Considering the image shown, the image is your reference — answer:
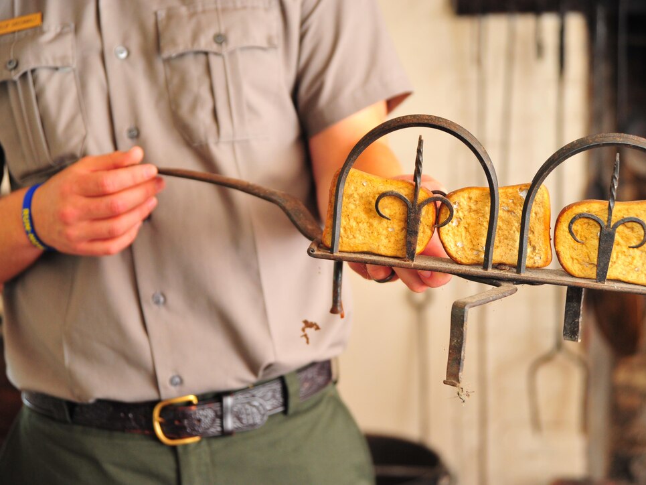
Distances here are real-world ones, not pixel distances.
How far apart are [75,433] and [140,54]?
1.77ft

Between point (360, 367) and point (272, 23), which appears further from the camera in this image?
point (360, 367)

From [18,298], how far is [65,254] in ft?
0.37

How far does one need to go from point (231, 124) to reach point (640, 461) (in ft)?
5.80

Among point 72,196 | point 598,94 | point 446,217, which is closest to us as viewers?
point 446,217

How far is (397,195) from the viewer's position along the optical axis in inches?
25.6

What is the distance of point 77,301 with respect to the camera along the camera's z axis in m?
0.91

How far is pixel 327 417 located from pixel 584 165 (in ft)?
4.15

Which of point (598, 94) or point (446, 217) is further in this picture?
point (598, 94)

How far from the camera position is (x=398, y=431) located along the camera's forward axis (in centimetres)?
215

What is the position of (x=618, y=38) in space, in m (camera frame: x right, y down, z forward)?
(0.81, -0.56, 1.82)

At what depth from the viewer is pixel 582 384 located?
1.98 metres

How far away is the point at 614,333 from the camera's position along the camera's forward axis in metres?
1.79

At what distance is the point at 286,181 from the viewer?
0.94m

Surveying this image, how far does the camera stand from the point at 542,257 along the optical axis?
0.64 metres

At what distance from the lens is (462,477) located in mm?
2083

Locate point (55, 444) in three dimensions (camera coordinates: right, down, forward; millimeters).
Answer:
(-383, 289, 929)

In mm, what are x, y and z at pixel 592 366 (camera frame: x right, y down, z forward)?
(829, 383, 2034)

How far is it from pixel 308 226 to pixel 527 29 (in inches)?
56.0

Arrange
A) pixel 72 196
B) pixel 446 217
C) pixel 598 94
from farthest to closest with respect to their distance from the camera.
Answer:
pixel 598 94 → pixel 72 196 → pixel 446 217

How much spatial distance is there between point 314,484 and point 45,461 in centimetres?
39

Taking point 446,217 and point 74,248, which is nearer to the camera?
point 446,217

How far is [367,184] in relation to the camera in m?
0.67
